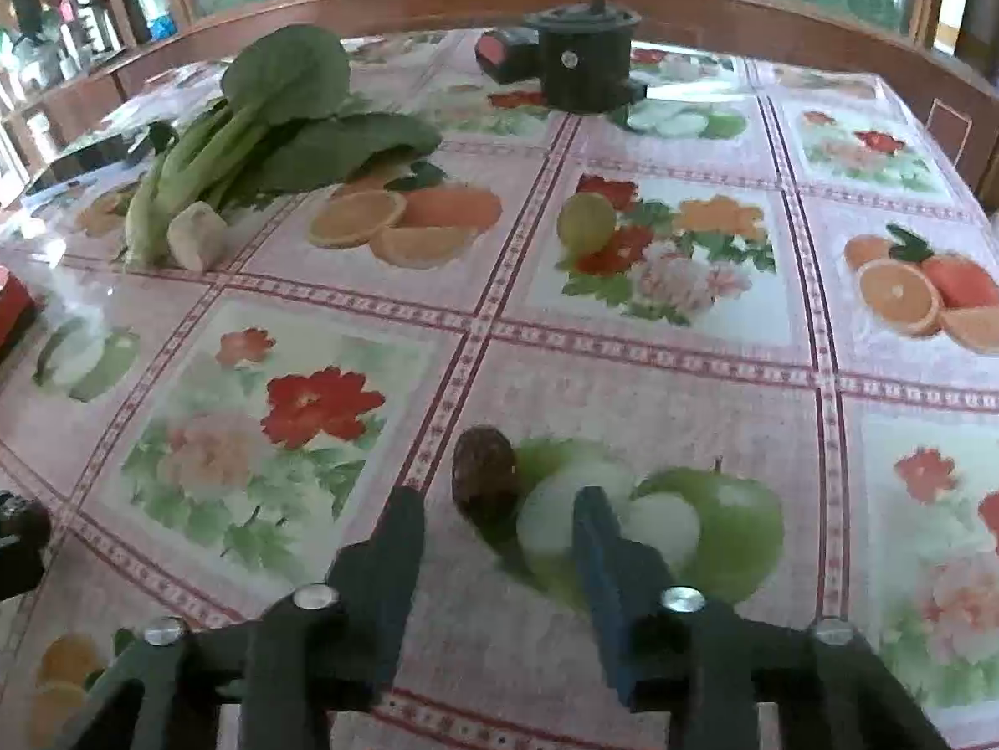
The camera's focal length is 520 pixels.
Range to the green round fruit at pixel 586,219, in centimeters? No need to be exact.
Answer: 21 cm
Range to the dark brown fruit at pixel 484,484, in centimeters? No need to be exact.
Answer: 13 cm
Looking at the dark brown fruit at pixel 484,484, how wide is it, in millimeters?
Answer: 17 mm
